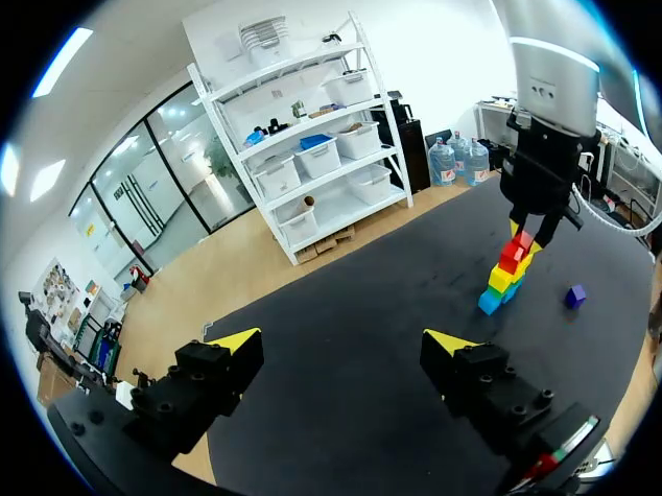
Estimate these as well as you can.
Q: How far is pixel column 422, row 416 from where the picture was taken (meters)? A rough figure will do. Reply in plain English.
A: In camera coordinates, pixel column 422, row 416 has a depth of 0.22 m.
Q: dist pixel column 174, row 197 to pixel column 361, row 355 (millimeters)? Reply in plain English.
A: The direct distance between pixel column 174, row 197 and pixel column 361, row 355 works out to 3141 mm.
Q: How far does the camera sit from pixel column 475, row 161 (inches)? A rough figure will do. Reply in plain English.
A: Along the camera's viewing axis, pixel column 475, row 161 is 58 in out.
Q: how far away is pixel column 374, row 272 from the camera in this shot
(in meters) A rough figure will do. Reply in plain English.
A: The camera sees pixel column 374, row 272 at a depth of 0.45 m.
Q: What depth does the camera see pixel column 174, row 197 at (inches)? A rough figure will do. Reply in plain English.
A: Pixel column 174, row 197 appears at a camera distance of 95 in.
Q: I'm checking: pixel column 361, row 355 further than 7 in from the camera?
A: Yes.
